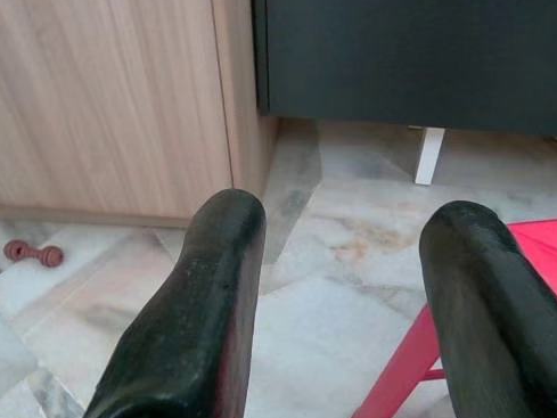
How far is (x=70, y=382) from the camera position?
2.471ft

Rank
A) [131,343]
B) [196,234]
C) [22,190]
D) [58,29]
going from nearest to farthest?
[131,343] → [196,234] → [58,29] → [22,190]

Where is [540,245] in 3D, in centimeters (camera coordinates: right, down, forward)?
(20.3, 2.9, 35.1)

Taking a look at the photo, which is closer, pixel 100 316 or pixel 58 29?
pixel 58 29

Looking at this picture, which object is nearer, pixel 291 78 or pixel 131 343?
pixel 131 343

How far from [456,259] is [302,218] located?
93.6 centimetres

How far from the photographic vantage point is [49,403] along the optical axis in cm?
72.9

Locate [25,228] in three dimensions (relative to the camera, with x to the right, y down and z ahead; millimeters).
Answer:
(-520, 40, 999)

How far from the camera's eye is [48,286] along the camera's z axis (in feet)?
2.919

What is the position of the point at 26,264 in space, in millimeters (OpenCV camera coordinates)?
(-481, 107, 928)

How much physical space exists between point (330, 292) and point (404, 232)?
23.0 cm

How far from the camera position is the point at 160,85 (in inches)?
27.40

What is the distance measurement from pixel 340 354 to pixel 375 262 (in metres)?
0.219

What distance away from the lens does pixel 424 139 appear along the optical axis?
39.87 inches

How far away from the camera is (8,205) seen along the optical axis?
3.037 ft

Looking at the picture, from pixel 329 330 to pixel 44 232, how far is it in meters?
0.614

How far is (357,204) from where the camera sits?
1055mm

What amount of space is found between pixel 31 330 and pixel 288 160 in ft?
2.150

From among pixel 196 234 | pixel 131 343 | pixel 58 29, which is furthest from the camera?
pixel 58 29

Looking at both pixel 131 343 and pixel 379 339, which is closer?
pixel 131 343

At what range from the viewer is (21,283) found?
0.898 m

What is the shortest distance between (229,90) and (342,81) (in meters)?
0.245

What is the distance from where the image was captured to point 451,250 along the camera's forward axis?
87 millimetres
